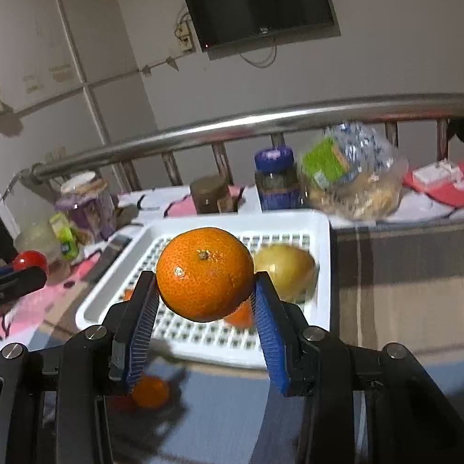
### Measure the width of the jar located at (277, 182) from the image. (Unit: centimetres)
Best guess: 6.8 centimetres.

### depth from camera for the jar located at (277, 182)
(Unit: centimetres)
Roughly 42.7 centimetres.

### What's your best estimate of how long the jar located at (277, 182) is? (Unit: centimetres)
Roughly 9.8 centimetres.

